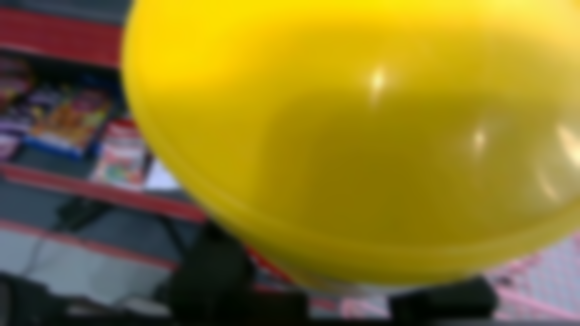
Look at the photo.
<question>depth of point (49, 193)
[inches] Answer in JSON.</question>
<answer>{"result_in": 42}</answer>
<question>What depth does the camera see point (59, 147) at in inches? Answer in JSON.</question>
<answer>{"result_in": 27}</answer>
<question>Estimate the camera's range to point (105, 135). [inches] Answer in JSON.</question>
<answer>{"result_in": 29}</answer>
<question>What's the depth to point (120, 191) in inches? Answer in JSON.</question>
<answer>{"result_in": 26}</answer>
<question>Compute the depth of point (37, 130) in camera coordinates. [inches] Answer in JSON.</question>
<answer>{"result_in": 28}</answer>
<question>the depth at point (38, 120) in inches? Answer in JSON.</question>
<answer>{"result_in": 29}</answer>
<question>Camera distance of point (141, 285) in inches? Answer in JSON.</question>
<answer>{"result_in": 40}</answer>
